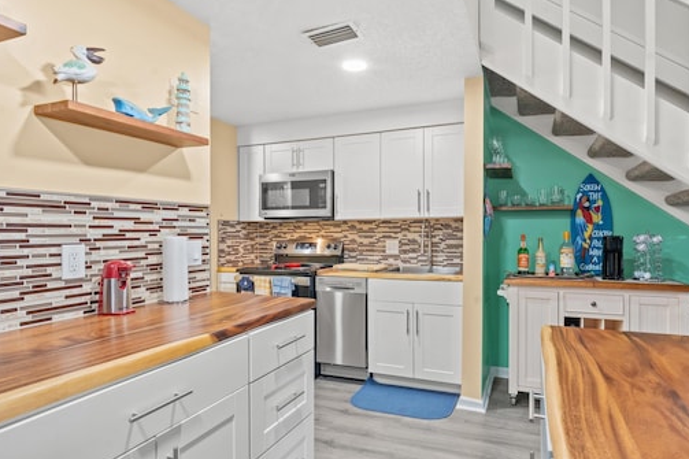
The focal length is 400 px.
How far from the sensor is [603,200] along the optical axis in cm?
297

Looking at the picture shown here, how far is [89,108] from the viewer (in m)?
1.37

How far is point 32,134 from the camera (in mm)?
1381

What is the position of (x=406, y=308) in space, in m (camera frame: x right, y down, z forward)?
(0.48, 0.62, 3.04)

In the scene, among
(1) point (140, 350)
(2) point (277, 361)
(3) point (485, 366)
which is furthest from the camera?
(3) point (485, 366)

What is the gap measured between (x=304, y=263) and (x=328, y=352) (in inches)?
38.6

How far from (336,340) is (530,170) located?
2.15m

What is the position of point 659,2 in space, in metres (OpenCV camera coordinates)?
(2.16, -1.56, 2.59)

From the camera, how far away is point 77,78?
139cm

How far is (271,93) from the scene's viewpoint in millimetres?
3036

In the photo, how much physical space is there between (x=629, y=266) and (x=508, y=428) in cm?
157

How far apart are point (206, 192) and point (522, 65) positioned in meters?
1.93

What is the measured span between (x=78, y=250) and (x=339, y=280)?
2.05m

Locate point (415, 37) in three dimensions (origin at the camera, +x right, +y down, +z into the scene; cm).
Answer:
(39, -105, 214)

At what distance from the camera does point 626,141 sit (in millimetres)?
2000

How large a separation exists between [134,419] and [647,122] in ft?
8.14

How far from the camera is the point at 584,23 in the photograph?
2326 mm

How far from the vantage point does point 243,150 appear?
4.00m

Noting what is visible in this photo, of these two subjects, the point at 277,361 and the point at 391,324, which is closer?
the point at 277,361

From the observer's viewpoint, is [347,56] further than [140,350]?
Yes

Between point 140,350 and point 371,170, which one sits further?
point 371,170

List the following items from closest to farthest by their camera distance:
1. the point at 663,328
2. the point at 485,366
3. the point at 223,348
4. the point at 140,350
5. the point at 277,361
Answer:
the point at 140,350, the point at 223,348, the point at 277,361, the point at 663,328, the point at 485,366

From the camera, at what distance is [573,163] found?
3.07 meters
